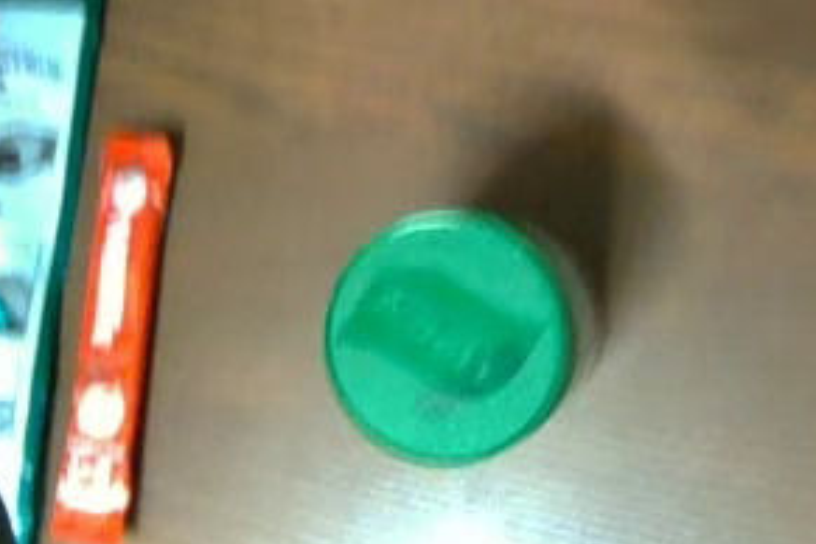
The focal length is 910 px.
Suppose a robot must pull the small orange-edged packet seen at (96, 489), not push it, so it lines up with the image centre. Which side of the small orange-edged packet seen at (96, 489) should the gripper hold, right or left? Right.
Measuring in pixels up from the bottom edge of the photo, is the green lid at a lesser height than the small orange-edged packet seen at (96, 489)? No.
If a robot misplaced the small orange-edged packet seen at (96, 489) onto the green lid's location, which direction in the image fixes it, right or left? Left.
